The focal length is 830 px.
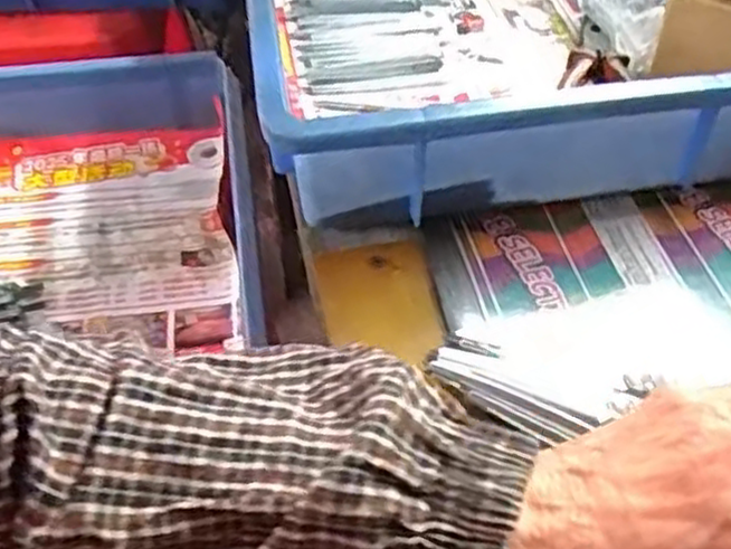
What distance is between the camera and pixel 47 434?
26.4 cm

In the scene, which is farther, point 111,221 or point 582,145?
point 111,221

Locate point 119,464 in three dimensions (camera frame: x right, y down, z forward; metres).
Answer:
(-0.074, 0.057, 0.259)

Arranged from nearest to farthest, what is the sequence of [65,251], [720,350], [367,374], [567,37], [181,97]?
[367,374] < [720,350] < [567,37] < [65,251] < [181,97]

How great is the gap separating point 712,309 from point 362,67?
258 millimetres

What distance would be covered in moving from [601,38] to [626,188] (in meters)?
0.139

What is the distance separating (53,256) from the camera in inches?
25.45

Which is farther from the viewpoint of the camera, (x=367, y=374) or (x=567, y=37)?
(x=567, y=37)

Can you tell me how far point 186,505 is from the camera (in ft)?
0.844

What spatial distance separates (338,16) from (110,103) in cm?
25.9

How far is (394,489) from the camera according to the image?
0.244 m

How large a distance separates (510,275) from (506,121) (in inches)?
3.11

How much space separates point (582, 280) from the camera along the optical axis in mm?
414

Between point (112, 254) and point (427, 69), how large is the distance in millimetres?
289

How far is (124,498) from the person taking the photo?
0.850ft

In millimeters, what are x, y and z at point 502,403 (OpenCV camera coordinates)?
(59, 54, 352)

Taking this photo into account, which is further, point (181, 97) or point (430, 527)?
point (181, 97)

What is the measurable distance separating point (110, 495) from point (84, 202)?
0.470 m

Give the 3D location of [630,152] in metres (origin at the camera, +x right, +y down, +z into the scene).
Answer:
(0.136, -0.063, 0.415)

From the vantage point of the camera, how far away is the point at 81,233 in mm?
660

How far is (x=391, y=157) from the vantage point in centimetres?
38.4

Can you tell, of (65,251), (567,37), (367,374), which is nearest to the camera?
(367,374)

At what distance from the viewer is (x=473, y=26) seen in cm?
56.0
